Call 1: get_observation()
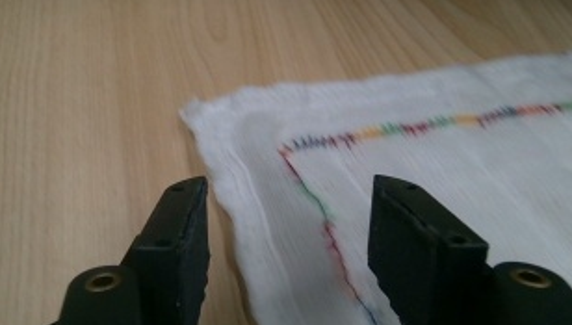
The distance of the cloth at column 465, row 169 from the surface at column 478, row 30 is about 0.082 m.
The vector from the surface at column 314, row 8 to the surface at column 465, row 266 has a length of 0.150 m.
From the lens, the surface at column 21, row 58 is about 0.150 m away.
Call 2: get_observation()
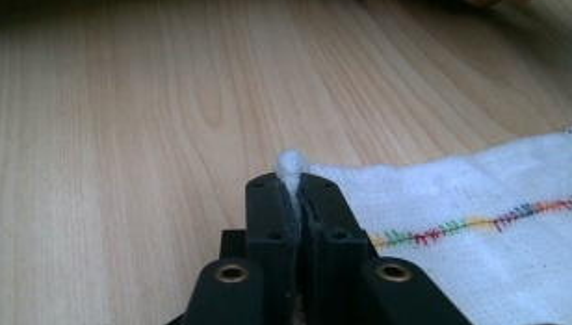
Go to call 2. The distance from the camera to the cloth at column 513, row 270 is 0.135 m.
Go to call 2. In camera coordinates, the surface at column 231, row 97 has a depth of 0.157 m.
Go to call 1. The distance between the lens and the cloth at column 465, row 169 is 0.154 m.
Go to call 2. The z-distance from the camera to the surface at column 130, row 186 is 0.129 m.
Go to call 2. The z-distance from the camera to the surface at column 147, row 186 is 0.130 m.
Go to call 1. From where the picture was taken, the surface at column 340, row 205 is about 0.138 m away.
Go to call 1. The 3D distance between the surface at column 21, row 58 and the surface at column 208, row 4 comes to 0.081 m.
